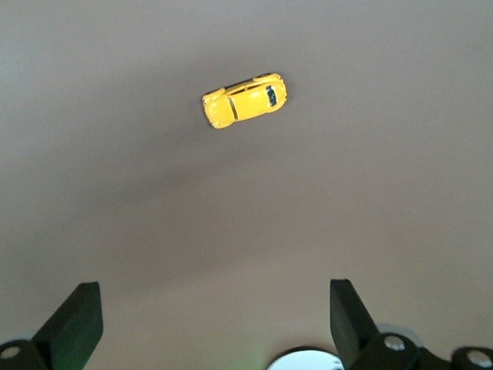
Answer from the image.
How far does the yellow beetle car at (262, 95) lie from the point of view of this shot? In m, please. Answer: I'd estimate 0.479m.
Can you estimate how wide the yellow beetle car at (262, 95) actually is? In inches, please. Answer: That'd be about 1.8in.
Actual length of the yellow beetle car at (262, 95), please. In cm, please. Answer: 10.6cm or so.
